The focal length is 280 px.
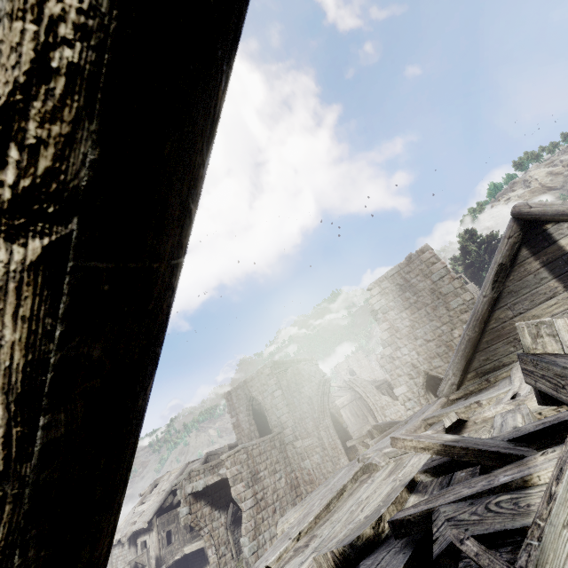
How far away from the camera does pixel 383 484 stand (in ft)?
11.5

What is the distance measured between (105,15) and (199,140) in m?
0.23

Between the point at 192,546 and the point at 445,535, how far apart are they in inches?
1173

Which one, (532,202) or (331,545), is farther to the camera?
(532,202)

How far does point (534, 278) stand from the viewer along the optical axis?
23.4 feet

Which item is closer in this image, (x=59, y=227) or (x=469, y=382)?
(x=59, y=227)

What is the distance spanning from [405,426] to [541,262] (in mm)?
5308

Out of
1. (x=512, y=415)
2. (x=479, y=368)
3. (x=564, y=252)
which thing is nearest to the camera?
(x=512, y=415)

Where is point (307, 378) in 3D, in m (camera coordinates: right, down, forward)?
(1.60, 6.42, 19.30)

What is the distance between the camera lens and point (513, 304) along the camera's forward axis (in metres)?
7.35

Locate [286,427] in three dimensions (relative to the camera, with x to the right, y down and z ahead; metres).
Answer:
(0.15, 9.72, 19.27)

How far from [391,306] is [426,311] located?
6.09 feet

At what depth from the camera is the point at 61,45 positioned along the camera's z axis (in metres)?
0.42

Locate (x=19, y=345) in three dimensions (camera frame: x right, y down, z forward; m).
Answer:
(-0.48, 0.11, 0.51)

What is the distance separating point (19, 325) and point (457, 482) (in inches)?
135

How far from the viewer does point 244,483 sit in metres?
15.5

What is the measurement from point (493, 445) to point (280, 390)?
19.0 m

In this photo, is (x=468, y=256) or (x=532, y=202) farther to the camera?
(x=468, y=256)

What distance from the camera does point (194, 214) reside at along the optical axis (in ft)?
2.36

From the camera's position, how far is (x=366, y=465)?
4.37 meters

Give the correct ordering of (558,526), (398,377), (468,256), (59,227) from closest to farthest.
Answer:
(59,227) → (558,526) → (398,377) → (468,256)

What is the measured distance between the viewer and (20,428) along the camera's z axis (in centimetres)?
55

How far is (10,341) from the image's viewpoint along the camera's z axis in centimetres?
51
